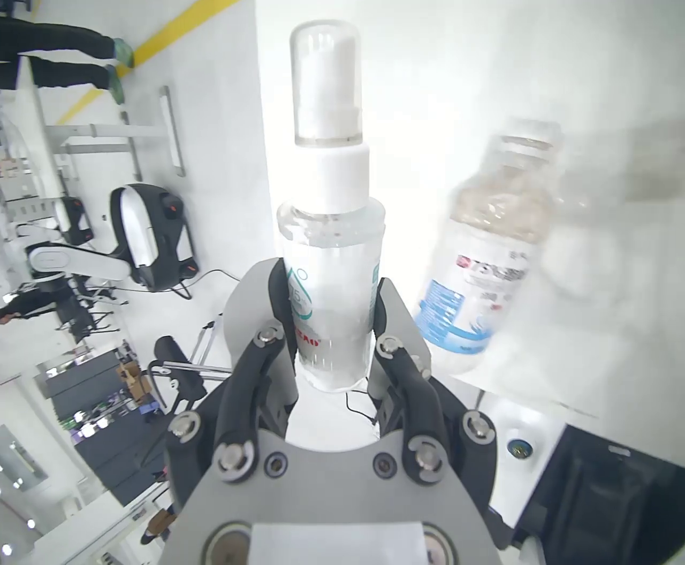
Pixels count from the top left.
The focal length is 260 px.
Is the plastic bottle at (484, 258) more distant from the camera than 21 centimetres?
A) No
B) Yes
A) No
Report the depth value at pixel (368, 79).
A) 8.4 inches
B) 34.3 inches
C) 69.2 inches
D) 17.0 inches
A) 8.4 inches
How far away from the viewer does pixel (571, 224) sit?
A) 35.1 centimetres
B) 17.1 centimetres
B) 17.1 centimetres
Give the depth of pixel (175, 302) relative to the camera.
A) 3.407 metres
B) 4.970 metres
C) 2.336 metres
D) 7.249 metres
C) 2.336 metres
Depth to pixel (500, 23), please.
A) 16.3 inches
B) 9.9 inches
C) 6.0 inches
C) 6.0 inches
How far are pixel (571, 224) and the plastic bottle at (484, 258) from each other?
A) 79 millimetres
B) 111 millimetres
A) 79 millimetres
